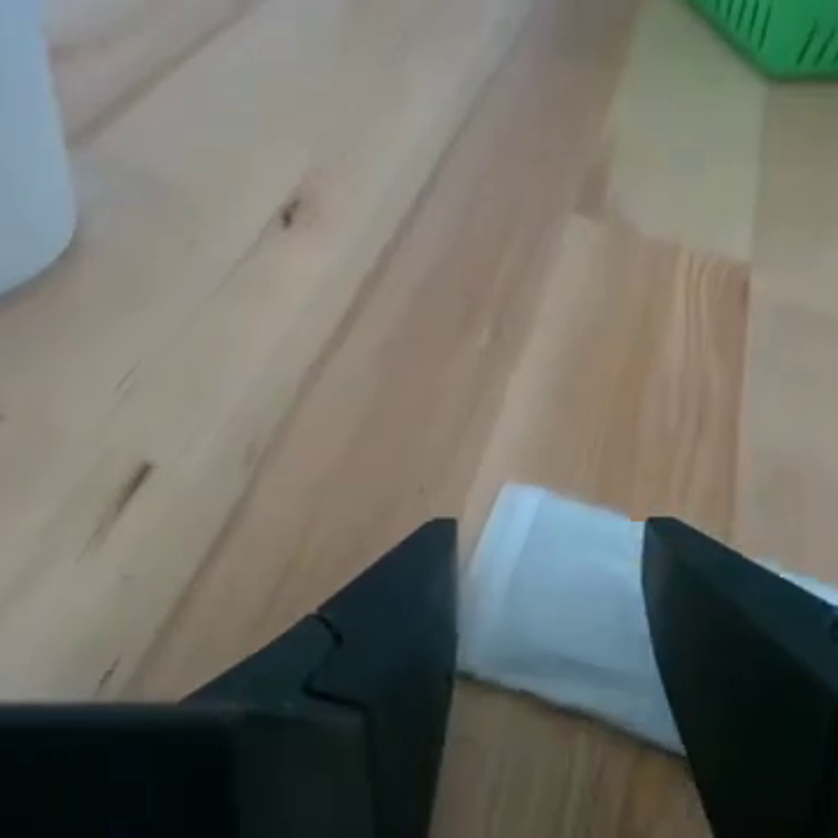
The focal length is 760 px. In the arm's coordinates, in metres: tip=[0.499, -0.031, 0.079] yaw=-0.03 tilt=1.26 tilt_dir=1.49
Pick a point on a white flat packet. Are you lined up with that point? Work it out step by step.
White flat packet: pixel (552, 611)
Spot straight below the gripper: (544, 597)
Gap right in the image ≈ 0.002 m
Gap up in the image ≈ -0.002 m
Image right, in the arm's axes = (cos(yaw), sin(yaw)) = (cos(-0.03), sin(-0.03)) = (1.000, -0.030)
Image up, in the arm's axes = (-sin(yaw), cos(yaw)) = (0.030, 1.000)
Move = gap right × image right + gap up × image up = 0.002 × (1.000, -0.030) + (-0.002) × (0.030, 1.000) = (0.002, -0.002) m
Goal = tip + move = (0.499, -0.031) + (0.002, -0.002) = (0.501, -0.033) m
Length of the move = √(0.002² + (-0.002)²) = 0.003 m
Lined up (within 0.02 m)? 0.003 < 0.02, so yes
